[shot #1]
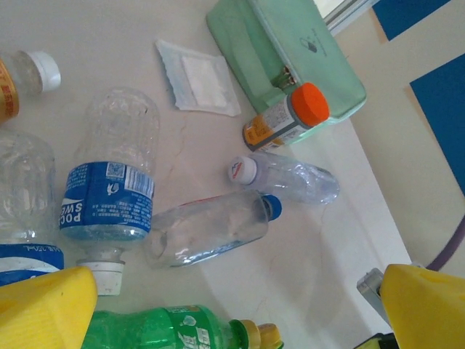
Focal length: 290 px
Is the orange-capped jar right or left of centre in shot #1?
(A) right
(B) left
A

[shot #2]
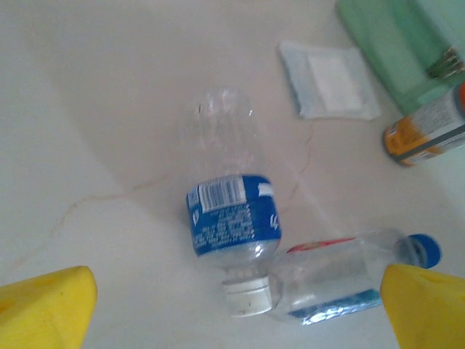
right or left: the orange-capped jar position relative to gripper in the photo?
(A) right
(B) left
A

